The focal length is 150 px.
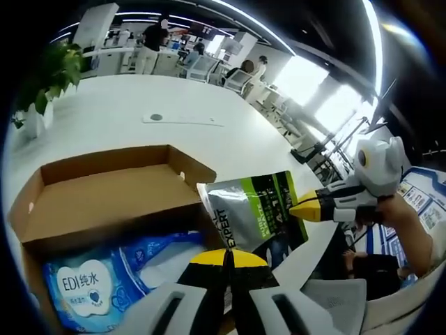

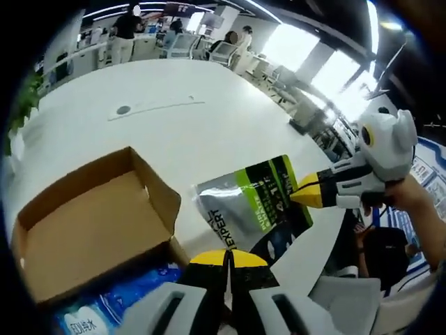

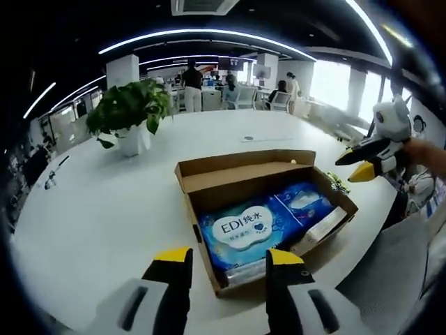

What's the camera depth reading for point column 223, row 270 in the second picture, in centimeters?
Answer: 7.5 centimeters
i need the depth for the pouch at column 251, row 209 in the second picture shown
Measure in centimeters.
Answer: 15.2 centimeters
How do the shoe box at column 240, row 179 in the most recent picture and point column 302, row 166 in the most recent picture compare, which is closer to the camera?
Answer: The shoe box at column 240, row 179 in the most recent picture
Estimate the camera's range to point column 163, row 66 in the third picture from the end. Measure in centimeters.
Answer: 182.3 centimeters
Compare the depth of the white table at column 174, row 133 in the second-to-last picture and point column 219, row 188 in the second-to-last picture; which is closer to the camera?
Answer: Point column 219, row 188 in the second-to-last picture
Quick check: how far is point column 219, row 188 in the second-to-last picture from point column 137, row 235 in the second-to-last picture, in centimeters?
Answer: 9.0 centimeters
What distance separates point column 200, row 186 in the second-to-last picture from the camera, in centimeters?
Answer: 13.3 centimeters
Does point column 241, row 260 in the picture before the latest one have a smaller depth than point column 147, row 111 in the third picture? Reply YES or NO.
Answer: YES
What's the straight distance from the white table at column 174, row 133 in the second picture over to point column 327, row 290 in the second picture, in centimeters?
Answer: 48.6 centimeters
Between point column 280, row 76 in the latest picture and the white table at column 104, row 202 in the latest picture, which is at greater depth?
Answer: Point column 280, row 76 in the latest picture
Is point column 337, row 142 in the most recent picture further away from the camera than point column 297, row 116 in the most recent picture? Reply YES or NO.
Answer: NO
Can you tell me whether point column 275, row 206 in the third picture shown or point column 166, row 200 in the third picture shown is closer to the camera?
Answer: Point column 275, row 206 in the third picture shown
